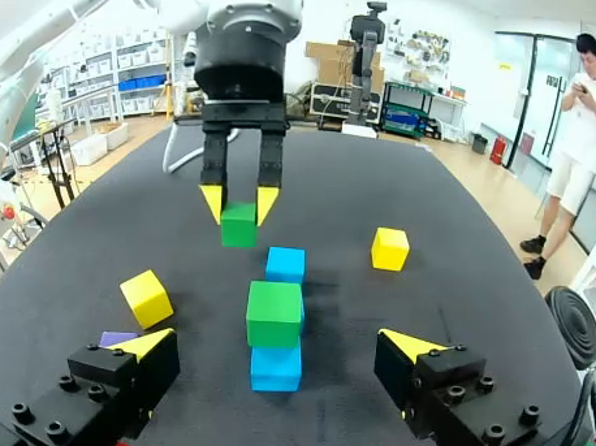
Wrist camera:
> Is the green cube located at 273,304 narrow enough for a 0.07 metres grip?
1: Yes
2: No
1
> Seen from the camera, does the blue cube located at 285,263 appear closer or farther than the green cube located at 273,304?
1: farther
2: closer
1
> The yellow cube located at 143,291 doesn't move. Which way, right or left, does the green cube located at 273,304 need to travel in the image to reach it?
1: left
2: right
1
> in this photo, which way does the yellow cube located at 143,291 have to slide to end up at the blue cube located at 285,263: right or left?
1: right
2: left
1
